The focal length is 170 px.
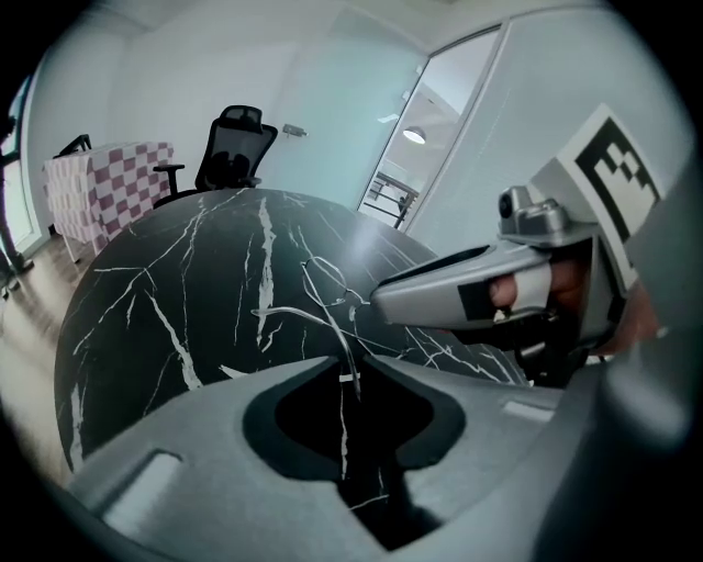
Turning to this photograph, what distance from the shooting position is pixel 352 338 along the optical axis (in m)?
0.157

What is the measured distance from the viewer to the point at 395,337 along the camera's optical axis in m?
0.178

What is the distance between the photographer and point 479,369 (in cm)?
17.7

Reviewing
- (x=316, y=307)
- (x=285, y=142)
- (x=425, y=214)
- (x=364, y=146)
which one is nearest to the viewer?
(x=316, y=307)

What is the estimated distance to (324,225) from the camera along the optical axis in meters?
0.365

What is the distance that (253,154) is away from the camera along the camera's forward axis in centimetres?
93.1

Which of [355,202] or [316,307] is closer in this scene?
[316,307]

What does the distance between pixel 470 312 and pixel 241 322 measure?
0.536 feet

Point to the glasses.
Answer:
(339, 330)

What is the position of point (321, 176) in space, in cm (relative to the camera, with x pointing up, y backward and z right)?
(94.2, -141.6, -26.4)

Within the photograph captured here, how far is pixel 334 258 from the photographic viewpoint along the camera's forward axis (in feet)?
0.871

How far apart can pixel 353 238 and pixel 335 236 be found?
0.047 meters

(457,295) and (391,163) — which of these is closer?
(457,295)

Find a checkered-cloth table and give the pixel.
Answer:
(110, 188)

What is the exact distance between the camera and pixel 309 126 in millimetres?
1122

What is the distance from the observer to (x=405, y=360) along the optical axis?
0.156m

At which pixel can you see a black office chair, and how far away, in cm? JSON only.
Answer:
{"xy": [232, 145], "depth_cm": 85.0}

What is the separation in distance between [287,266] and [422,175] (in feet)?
7.741

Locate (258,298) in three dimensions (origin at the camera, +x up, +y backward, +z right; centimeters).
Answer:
(-2.2, -15.0, -8.9)

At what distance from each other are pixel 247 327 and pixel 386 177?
211.4 centimetres
